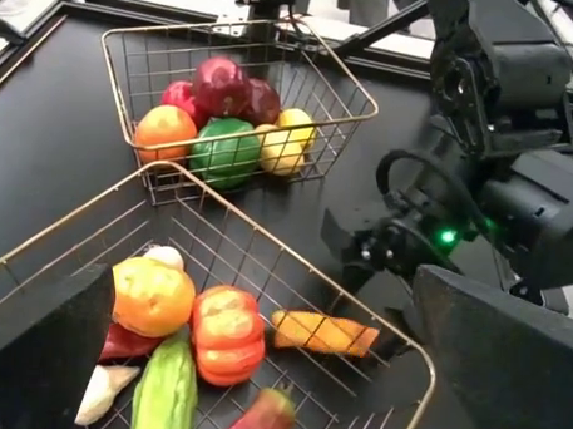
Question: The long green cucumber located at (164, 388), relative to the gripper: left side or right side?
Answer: left

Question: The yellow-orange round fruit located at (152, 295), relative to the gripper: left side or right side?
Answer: left

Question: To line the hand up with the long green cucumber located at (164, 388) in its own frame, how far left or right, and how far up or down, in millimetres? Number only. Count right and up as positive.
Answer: (-64, -183)

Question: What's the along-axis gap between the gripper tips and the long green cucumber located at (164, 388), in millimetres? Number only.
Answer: 159

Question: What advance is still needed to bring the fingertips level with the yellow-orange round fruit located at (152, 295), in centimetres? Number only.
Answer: 18.8

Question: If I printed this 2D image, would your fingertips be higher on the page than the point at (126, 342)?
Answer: yes

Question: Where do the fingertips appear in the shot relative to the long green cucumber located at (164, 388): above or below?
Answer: above

